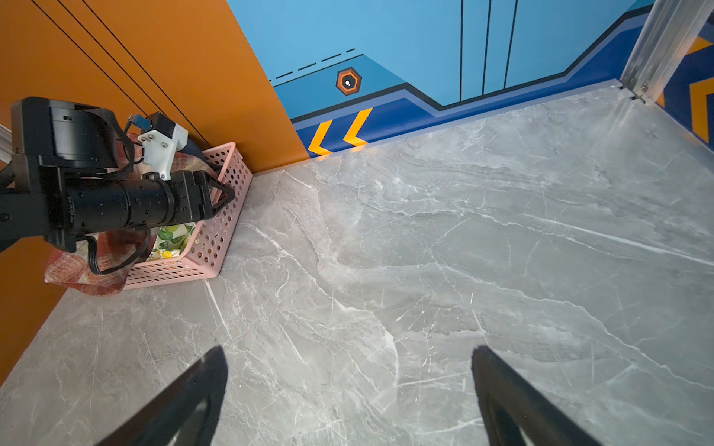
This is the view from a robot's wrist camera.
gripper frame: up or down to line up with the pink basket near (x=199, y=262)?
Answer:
For pointing at the pink basket near (x=199, y=262), the required vertical shift in the gripper's frame is down.
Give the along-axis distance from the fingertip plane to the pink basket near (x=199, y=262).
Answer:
Along where the gripper points, the separation between its tips and the pink basket near (x=199, y=262) is 0.263 metres.
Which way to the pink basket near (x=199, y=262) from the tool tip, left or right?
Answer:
In this image, the pink basket near (x=199, y=262) sits on the gripper's left.
